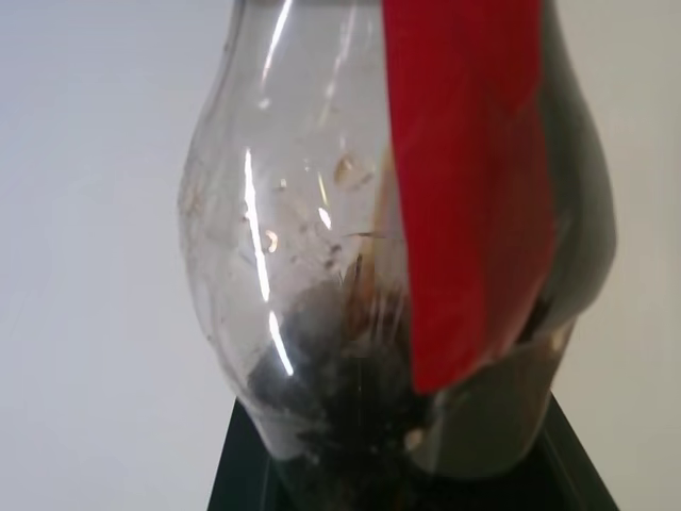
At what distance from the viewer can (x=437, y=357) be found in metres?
0.10

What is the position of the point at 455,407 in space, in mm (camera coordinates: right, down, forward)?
(18, 24, 66)

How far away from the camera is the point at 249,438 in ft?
0.20

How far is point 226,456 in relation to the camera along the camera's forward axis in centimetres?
6.2

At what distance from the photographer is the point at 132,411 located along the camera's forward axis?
0.28 m

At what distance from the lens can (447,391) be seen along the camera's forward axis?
0.07m

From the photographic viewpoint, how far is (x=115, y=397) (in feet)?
0.91

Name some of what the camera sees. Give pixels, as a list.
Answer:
- dark drink (351, 395)

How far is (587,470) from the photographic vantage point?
6.5 centimetres

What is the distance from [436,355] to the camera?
0.330 feet
